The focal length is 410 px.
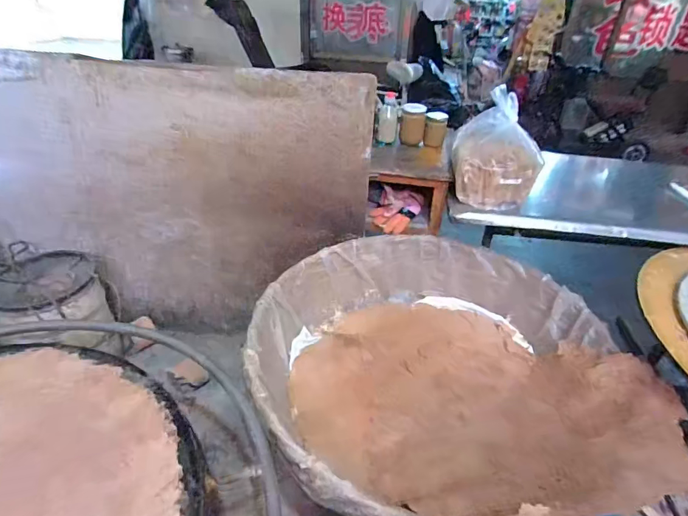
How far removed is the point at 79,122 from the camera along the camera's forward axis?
3.522ft

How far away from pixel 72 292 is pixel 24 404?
0.555 meters

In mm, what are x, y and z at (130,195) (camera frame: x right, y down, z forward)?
(-642, -188, 1223)

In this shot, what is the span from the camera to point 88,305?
3.587 feet

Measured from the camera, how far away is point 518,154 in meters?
1.006

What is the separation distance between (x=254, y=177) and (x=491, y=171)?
2.122 feet

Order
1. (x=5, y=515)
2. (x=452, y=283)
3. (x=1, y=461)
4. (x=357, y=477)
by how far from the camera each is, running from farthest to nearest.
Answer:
(x=452, y=283), (x=357, y=477), (x=1, y=461), (x=5, y=515)

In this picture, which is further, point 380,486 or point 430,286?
point 430,286

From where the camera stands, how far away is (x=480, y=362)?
1.021m

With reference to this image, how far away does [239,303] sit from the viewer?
1.354 meters

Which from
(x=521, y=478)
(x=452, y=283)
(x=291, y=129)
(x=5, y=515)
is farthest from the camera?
(x=452, y=283)

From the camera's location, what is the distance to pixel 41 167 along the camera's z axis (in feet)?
3.756

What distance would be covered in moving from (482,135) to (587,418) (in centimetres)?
67.2

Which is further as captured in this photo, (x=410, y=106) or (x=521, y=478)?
(x=410, y=106)

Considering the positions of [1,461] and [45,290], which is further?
[45,290]

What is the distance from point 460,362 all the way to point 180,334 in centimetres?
93.9

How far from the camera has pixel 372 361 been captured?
1.005 m

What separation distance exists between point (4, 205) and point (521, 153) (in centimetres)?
144.9

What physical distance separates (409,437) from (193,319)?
33.95 inches

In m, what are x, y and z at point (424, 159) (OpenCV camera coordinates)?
(0.241, -0.294, 1.209)

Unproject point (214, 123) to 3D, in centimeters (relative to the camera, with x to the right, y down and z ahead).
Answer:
(-34.5, -35.9, 108.2)

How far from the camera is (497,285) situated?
111.3 cm

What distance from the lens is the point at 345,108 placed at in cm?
102.5
